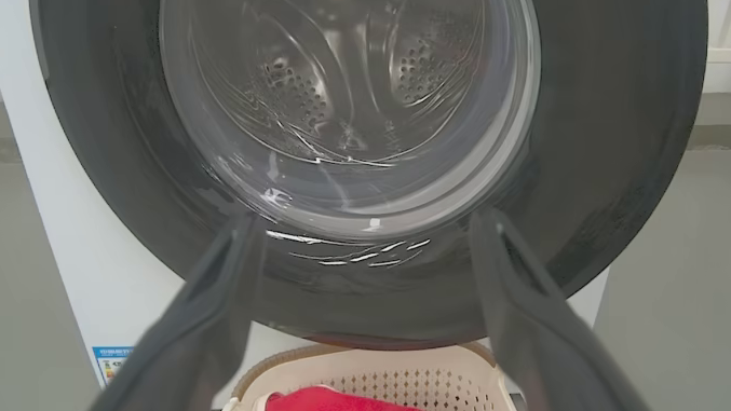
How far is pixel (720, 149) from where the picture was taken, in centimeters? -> 141.6 centimeters
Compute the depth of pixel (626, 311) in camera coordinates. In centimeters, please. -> 86.9 centimeters
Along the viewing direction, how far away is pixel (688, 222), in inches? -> 44.0 inches
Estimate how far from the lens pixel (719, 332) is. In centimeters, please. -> 84.2 centimeters
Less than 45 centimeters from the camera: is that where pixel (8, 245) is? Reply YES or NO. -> NO
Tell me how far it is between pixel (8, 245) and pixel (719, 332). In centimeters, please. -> 118.4 centimeters
